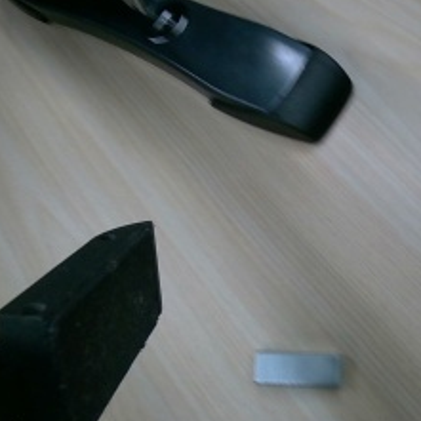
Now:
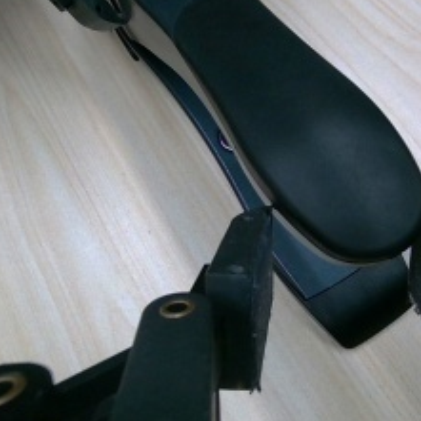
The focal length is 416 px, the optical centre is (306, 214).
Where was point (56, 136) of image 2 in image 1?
out of view
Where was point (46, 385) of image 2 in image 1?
on the gripper
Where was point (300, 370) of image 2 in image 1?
[204, 238]
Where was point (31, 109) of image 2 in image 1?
out of view
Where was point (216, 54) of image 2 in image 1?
out of view
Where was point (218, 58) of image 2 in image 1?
out of view
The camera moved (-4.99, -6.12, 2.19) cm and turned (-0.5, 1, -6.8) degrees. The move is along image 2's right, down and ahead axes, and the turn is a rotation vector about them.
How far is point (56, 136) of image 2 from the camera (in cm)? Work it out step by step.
In image 1: out of view, so can't triangulate
Estimated depth ≈ 21.9 cm
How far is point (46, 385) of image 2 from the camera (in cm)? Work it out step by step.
In image 1: it moves with the camera, so can't triangulate
Estimated depth ≈ 5.7 cm
